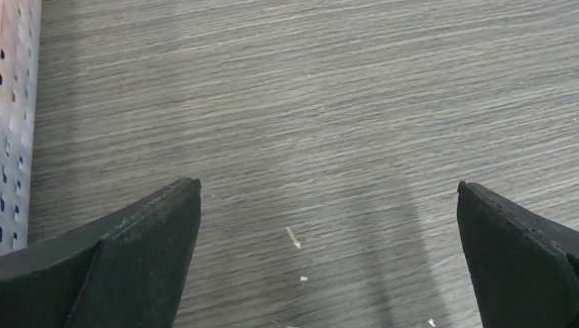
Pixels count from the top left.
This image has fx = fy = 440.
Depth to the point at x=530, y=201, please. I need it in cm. 19.3 cm.
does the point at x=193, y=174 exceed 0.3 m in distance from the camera No.
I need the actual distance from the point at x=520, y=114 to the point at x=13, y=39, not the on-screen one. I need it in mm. 234 mm.
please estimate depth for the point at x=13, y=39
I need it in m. 0.190 m.
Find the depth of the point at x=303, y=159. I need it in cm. 20.6 cm.
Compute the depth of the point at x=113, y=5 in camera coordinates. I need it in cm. 24.3 cm.
